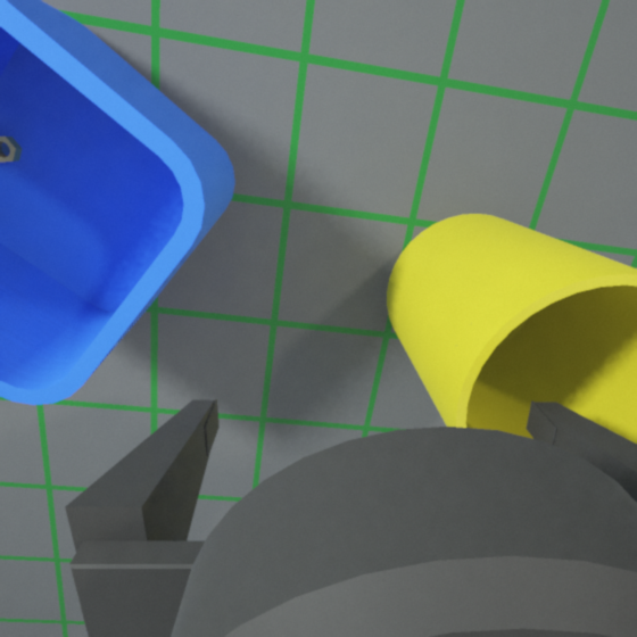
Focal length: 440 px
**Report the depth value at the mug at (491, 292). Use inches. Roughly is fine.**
5in.

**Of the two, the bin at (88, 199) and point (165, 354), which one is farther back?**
Point (165, 354).

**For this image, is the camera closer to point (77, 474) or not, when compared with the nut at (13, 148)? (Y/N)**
N

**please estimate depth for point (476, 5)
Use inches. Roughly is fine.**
About 7in.

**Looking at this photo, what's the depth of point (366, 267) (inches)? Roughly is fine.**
Looks like 8in.

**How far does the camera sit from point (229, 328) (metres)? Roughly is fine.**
Maybe 0.22m.

